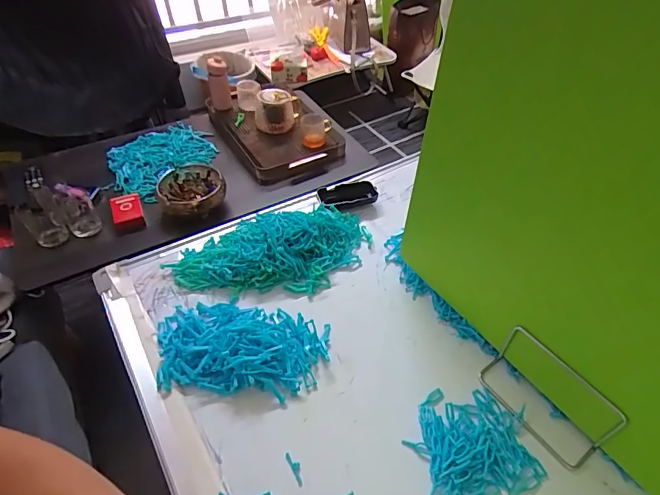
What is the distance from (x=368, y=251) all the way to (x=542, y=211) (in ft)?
0.893

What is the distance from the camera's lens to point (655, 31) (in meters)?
0.446

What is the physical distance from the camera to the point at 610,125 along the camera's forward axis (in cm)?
51.8

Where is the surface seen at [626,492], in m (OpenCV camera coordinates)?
(0.331, 0.274, 0.463)

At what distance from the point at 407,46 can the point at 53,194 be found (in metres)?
1.523

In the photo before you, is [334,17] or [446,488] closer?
[446,488]

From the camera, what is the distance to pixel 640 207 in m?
0.569

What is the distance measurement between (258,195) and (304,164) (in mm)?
133

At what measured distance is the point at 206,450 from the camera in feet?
1.615

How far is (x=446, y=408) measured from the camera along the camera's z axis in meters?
0.522

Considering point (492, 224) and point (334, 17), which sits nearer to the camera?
point (492, 224)

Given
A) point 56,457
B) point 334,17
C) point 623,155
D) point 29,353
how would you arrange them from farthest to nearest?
point 334,17 → point 29,353 → point 623,155 → point 56,457

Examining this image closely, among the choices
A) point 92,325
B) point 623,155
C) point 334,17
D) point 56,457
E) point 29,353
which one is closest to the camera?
point 56,457

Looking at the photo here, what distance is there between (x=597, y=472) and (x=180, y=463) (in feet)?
1.541

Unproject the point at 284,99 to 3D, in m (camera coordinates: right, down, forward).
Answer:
(-0.113, -0.374, 1.092)

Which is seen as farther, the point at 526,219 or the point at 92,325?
the point at 92,325

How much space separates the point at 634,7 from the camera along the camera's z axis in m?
0.431

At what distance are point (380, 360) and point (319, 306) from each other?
125 mm

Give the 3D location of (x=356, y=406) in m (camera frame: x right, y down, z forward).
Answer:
(0.033, 0.196, 0.529)

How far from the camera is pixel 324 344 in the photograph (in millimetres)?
588

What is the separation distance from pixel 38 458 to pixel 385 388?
357 millimetres

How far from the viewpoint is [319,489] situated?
0.473m

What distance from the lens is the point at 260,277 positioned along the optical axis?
0.651 metres
